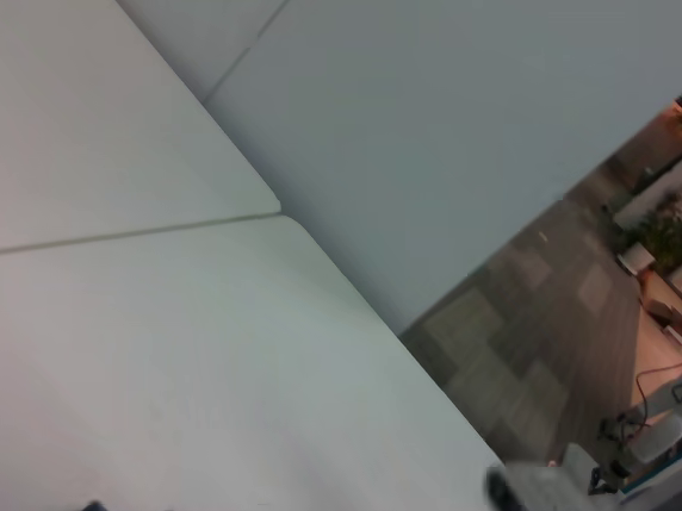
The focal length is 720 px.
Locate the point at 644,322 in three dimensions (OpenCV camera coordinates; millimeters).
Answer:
(2034, 450, 4959)

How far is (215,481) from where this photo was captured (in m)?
0.473

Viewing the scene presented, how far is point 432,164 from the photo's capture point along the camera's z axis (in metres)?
0.795

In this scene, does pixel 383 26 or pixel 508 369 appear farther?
pixel 508 369

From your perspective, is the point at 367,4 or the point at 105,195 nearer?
the point at 105,195

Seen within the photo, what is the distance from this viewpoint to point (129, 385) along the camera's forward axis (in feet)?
1.579

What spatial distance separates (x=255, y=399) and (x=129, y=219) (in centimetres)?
19.0

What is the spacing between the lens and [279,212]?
0.840 m

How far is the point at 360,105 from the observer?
81.9cm

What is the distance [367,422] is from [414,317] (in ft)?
0.684

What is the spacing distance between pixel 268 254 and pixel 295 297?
57 mm

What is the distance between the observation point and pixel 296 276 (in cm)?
75.4

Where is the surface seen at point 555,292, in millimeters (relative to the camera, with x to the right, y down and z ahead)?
(1144, 198, 3927)

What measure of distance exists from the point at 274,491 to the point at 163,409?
9.7 cm

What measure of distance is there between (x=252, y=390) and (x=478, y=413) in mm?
1816

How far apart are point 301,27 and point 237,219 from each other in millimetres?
245

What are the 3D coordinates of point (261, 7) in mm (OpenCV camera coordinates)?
(-92, -289, 851)

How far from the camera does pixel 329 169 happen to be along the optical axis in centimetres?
84.9

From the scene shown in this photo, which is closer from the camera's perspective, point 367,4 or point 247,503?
point 247,503

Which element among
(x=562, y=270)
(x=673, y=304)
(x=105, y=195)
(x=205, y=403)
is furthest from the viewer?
(x=673, y=304)

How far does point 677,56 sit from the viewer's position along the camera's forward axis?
0.682 m

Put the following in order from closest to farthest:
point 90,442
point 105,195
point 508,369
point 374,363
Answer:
1. point 90,442
2. point 105,195
3. point 374,363
4. point 508,369

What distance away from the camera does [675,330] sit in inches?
207.35
